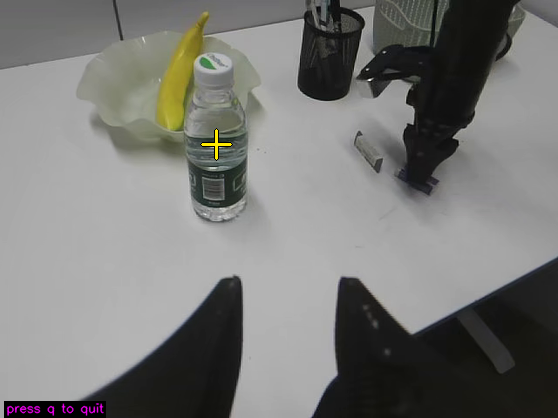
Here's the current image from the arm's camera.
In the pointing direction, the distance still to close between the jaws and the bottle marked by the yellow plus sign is 26 centimeters.
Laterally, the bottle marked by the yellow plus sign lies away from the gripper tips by 6 centimeters left.
